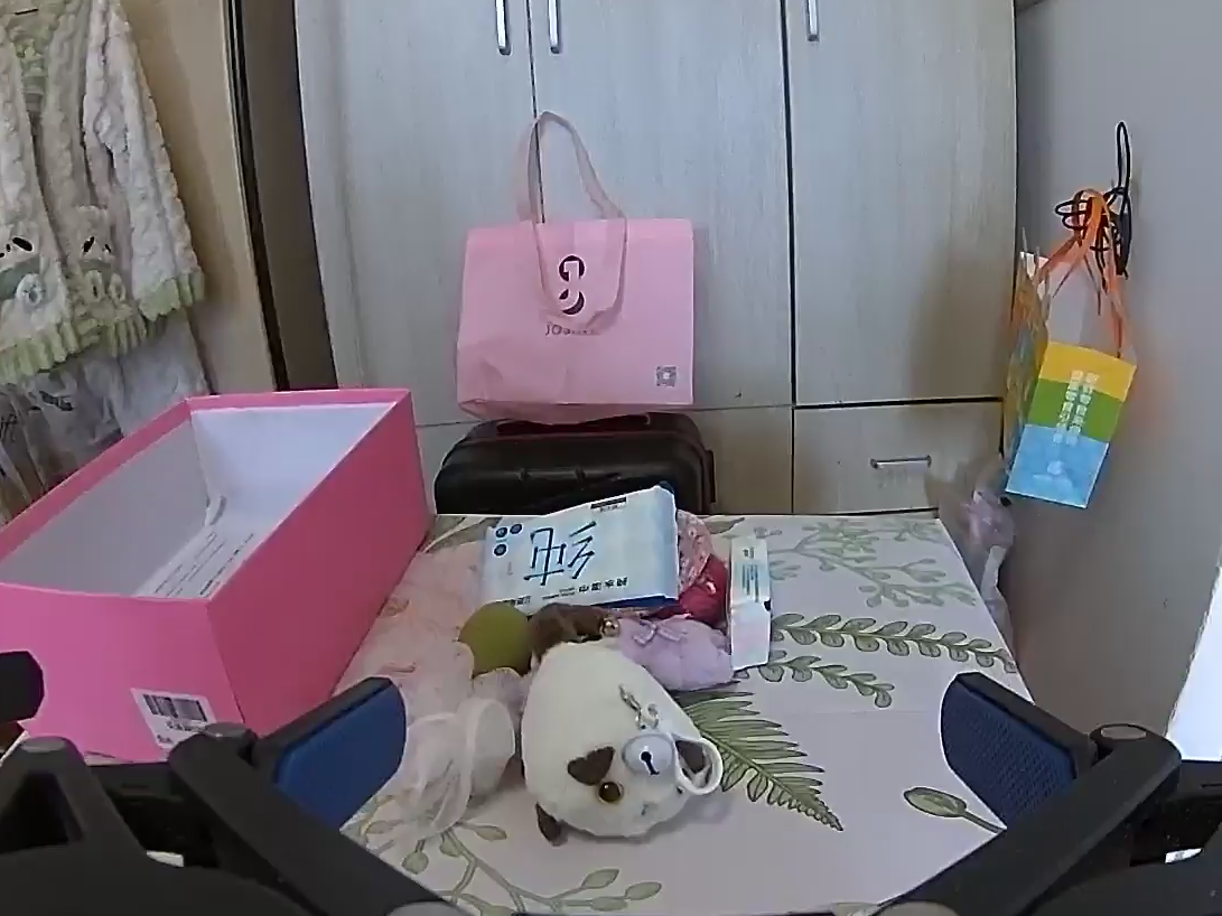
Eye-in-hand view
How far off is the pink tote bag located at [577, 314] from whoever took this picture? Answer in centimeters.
107.0 cm
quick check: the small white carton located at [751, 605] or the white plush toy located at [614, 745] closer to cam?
the white plush toy
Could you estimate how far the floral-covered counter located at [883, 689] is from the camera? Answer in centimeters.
42.8 cm
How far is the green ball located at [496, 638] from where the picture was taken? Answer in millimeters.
428 mm
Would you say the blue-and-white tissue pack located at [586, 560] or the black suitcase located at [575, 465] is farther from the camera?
the black suitcase
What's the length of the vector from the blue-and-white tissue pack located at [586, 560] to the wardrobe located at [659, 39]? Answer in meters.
0.867 m
